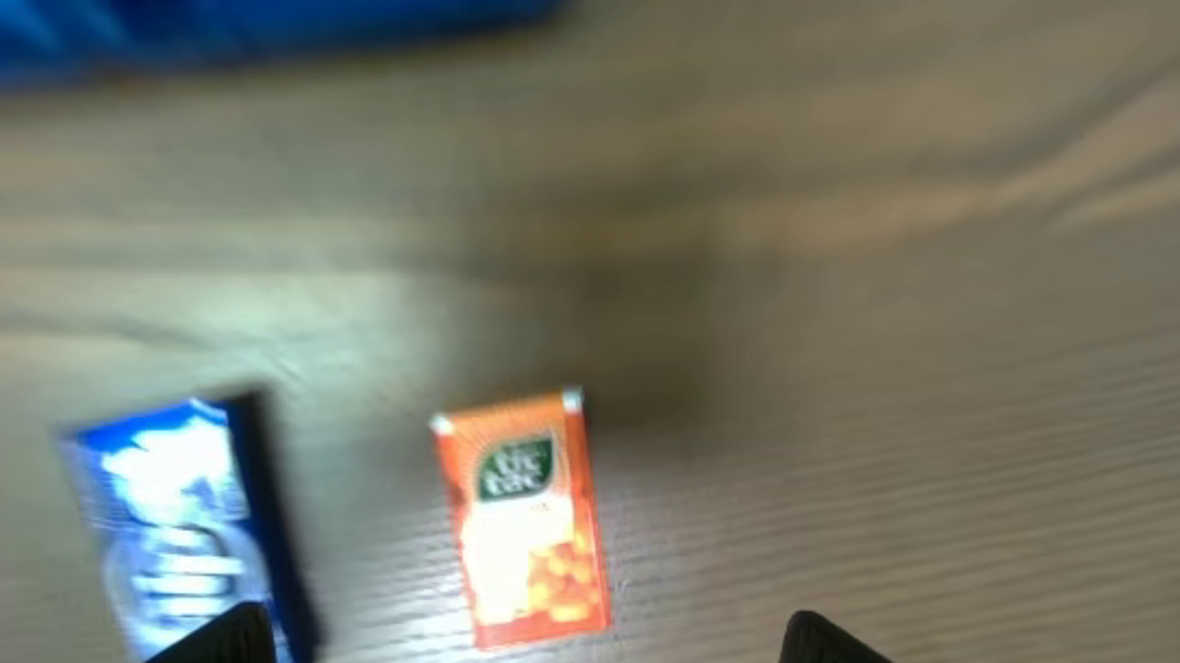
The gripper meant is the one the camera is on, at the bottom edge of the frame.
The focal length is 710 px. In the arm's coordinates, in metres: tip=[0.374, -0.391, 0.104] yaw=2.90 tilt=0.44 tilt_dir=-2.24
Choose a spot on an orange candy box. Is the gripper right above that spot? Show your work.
Orange candy box: at (516, 466)
Spot straight below the gripper: (469, 502)
Offset right in the picture: about 0.012 m
Offset up in the picture: about 0.009 m
Picture right, in the arm's axes = (cos(yaw), sin(yaw)) = (cos(2.90), sin(2.90)) = (-0.971, 0.239)
Picture up, in the arm's axes = (-sin(yaw), cos(yaw)) = (-0.239, -0.971)
Move = offset right * picture right + offset up * picture up = 0.012 * (-0.971, 0.239) + 0.009 * (-0.239, -0.971) = (-0.014, -0.006) m
Target = tip + move = (0.374, -0.391) + (-0.014, -0.006) = (0.360, -0.397) m
Distance to move = sqrt((-0.014)^2 + (-0.006)^2) = 0.015 m
Lined up (within 0.02 m)? 0.015 < 0.02, so yes
